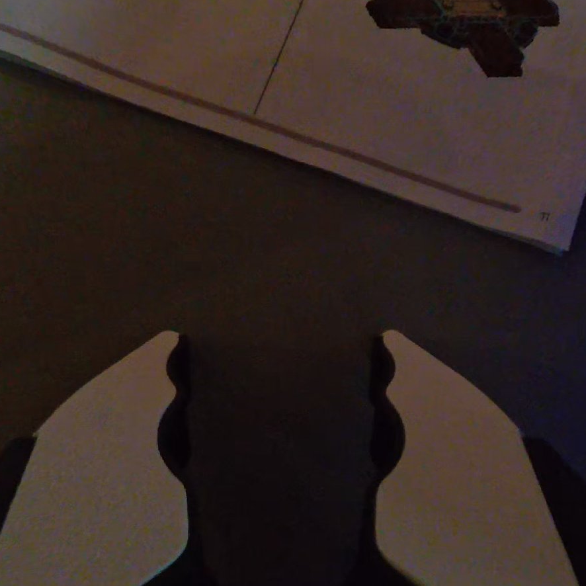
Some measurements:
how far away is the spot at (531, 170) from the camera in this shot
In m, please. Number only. 0.161
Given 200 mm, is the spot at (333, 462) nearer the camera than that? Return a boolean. True
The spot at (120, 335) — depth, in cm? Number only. 14.4
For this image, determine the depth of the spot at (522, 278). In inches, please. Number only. 6.0
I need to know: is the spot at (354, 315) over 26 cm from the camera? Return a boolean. False
